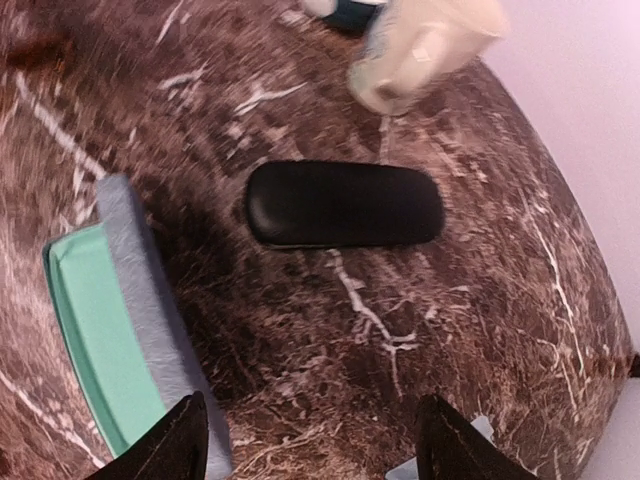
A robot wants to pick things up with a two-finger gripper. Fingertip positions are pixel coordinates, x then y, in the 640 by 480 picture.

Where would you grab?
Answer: [[114, 300], [185, 275]]

